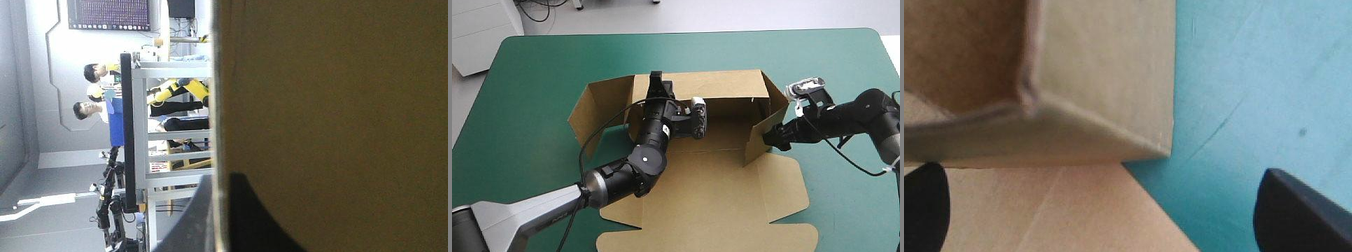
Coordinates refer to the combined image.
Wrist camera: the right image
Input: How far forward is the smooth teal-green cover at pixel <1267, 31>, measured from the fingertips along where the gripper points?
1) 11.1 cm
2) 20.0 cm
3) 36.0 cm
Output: 1
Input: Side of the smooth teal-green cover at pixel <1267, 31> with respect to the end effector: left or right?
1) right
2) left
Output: 1
